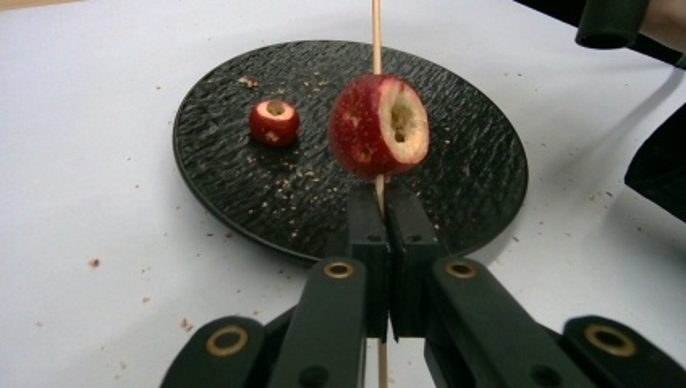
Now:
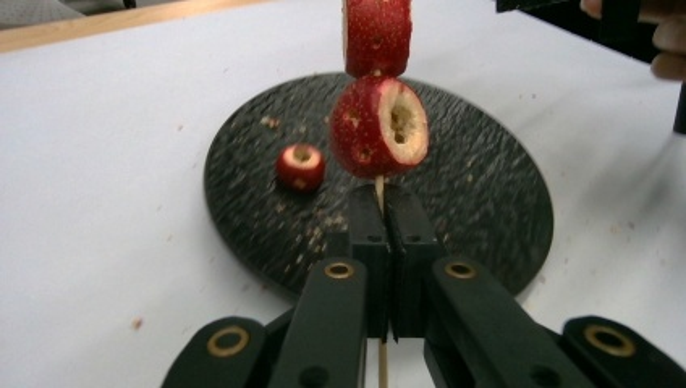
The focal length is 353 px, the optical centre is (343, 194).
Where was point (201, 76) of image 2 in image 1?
[184, 42]
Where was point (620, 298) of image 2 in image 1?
[593, 259]
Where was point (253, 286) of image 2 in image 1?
[218, 233]
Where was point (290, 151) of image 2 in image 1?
[263, 105]
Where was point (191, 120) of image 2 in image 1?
[170, 81]
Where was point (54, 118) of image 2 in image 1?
[28, 73]
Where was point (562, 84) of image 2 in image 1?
[548, 65]
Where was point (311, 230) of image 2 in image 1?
[281, 180]
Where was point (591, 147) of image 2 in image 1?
[574, 123]
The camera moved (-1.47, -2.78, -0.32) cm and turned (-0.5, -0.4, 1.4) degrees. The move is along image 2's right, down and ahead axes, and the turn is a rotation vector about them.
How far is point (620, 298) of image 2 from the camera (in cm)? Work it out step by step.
In image 1: (593, 259)
Lens distortion: small
Without the rotation = (593, 259) rotated by (0.5, 0.4, -1.4) degrees = (598, 250)
Disparity in y = 250 − 298 = -48 px
Pixels from centre = 250 − 194 = 56 px
Depth = (focal length × move down − pixels from centre × move ahead) ÷ disparity = (353 × (-2.78) − 56 × (-0.32)) ÷ (-48) = (-981.34 − (-17.92)) ÷ (-48) = -963.42 ÷ (-48) = 20.1 cm
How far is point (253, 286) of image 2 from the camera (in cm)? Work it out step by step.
In image 1: (218, 233)
Lens distortion: small
Without the rotation = (218, 233) rotated by (0.5, 0.4, -1.4) degrees = (222, 233)
Disparity in y = 233 − 286 = -53 px
Pixels from centre = 233 − 194 = 39 px
Depth = (focal length × move down − pixels from centre × move ahead) ÷ disparity = (353 × (-2.78) − 39 × (-0.32)) ÷ (-53) = (-981.34 − (-12.48)) ÷ (-53) = -968.86 ÷ (-53) = 18.3 cm
